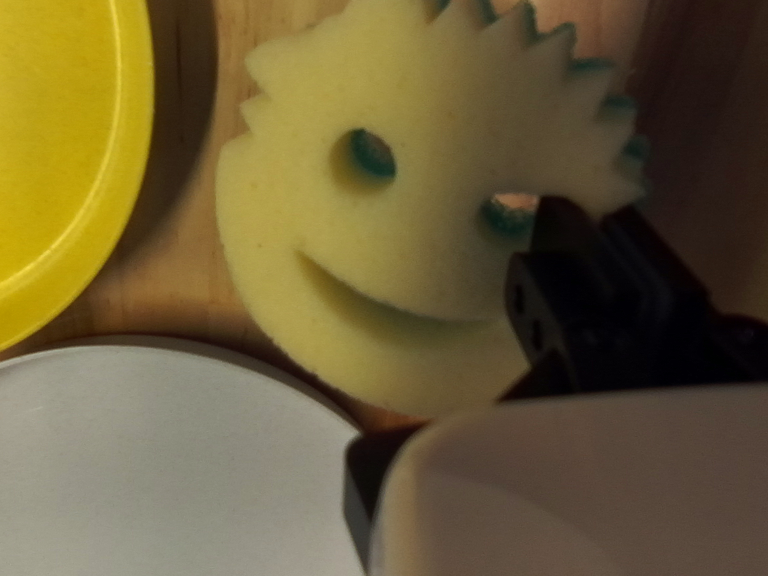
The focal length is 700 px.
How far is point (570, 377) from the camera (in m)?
0.106
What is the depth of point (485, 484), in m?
0.070
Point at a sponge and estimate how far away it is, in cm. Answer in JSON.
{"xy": [430, 116], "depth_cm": 14.6}
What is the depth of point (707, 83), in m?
0.232
